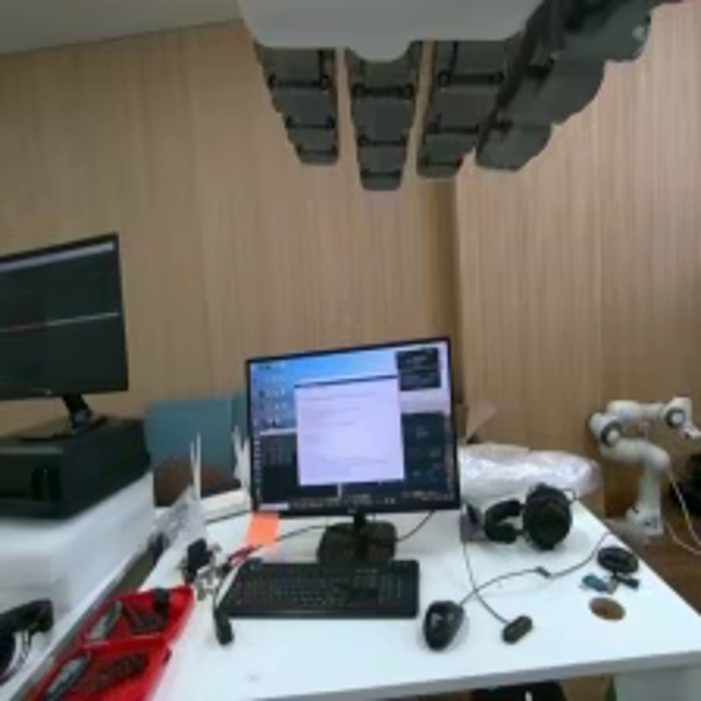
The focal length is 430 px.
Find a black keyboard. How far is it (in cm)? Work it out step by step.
Location: (258, 589)
Edges: (230, 589), (417, 589)
Size in pixels = 417 - 230 = 187 px
Real size ~ 42.4 cm
Depth = focal length * real size / size in pixels = 430 * 42.4 / 187 = 97.5 cm
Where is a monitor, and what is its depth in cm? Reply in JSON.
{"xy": [61, 311], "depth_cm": 115.9}
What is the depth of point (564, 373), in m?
2.489
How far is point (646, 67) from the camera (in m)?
2.476
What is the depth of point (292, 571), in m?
1.022
